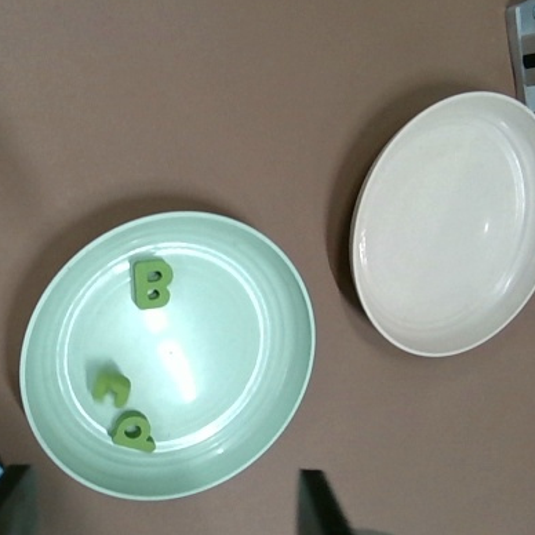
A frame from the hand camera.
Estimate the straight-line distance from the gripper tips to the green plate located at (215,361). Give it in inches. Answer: 8.5 inches
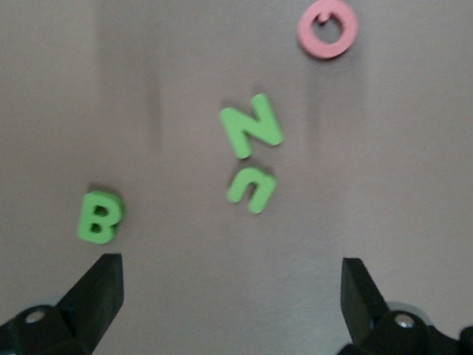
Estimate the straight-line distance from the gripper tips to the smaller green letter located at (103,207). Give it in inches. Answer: 4.6 inches
